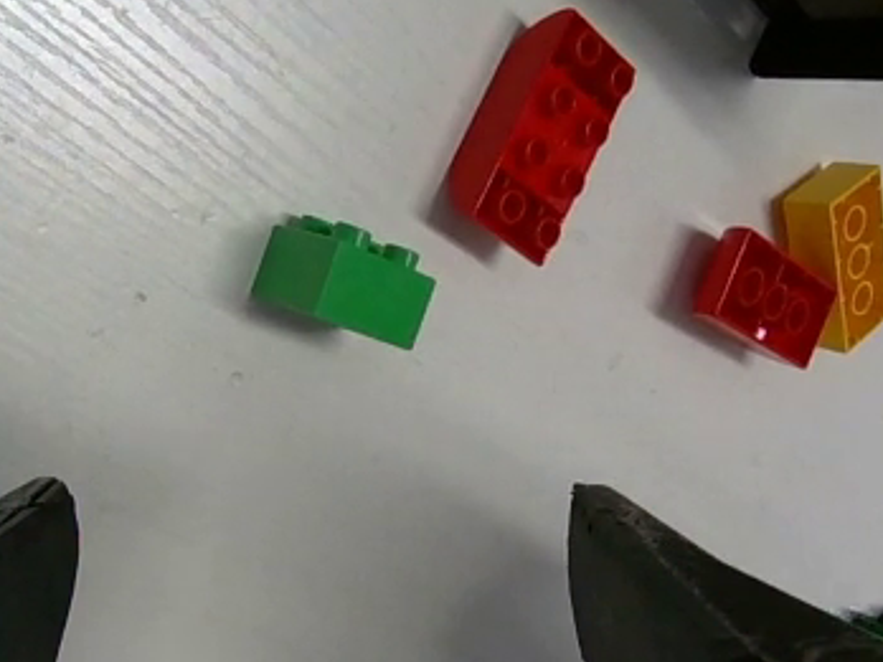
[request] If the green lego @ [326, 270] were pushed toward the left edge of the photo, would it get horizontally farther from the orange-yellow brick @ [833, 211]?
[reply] yes
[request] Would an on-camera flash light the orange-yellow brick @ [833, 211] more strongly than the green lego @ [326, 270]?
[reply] no
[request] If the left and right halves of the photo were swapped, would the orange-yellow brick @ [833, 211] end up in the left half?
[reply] yes
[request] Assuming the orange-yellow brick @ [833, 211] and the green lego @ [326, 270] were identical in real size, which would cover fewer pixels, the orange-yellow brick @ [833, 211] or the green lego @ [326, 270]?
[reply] the orange-yellow brick
